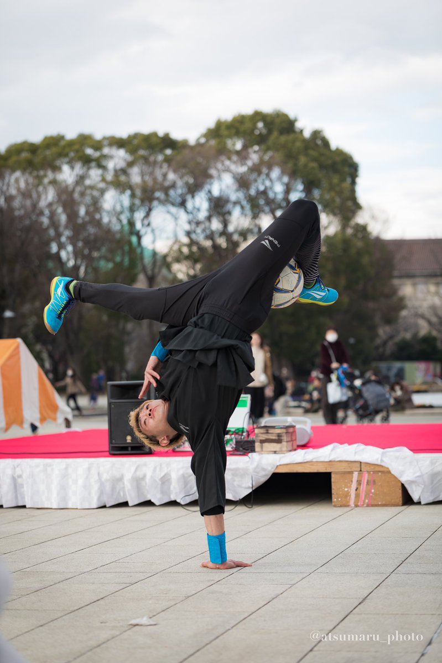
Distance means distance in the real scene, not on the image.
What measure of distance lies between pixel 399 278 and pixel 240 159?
4465cm

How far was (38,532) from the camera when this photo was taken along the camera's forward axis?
6.32m

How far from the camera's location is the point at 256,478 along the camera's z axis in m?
7.25

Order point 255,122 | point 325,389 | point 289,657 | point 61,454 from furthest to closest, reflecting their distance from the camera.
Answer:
point 255,122, point 325,389, point 61,454, point 289,657

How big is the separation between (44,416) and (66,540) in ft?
20.4

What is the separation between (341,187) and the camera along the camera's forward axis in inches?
1544

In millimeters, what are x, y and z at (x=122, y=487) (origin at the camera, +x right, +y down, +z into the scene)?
(-946, 1501, 7512)

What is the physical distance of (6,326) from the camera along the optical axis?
33.1 m

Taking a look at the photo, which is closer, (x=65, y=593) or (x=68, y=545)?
(x=65, y=593)

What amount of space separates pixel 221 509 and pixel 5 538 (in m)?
2.33

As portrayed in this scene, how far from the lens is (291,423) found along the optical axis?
806 centimetres

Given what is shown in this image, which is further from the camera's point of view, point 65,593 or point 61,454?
point 61,454

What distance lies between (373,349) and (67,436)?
44153mm

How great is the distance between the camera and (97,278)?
3491 centimetres

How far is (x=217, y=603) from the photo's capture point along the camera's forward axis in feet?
12.9

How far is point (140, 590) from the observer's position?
4.24 m

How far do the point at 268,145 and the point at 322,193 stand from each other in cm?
375

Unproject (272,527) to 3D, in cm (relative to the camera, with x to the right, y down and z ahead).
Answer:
(41, 155, 616)

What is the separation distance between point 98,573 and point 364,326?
46119 millimetres

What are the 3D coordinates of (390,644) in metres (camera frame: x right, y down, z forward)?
(0.68, 1.26, 3.14)

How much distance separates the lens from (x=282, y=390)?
17547 millimetres

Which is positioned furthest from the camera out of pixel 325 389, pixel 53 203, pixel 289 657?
pixel 53 203

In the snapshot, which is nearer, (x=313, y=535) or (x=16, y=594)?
(x=16, y=594)
